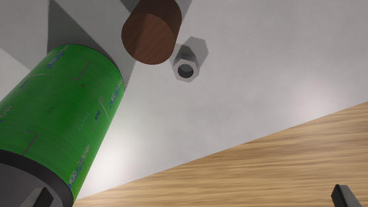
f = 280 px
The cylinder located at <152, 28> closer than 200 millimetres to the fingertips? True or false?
True
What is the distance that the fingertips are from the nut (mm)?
Close to 146 millimetres.
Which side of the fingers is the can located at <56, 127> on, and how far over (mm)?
80 millimetres left, more or less.
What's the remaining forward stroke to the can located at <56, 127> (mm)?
I'd say 56 millimetres.
